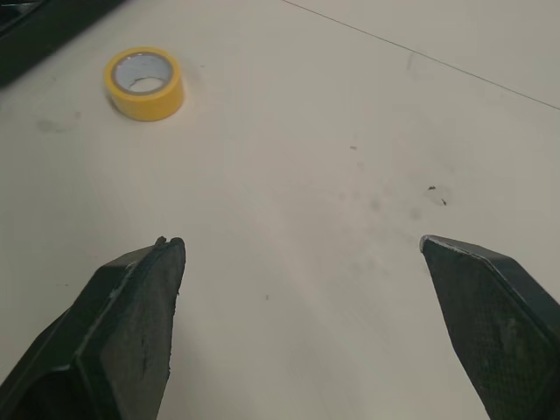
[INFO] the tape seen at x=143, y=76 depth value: 23.5 cm
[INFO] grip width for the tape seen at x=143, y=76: 4.5 cm
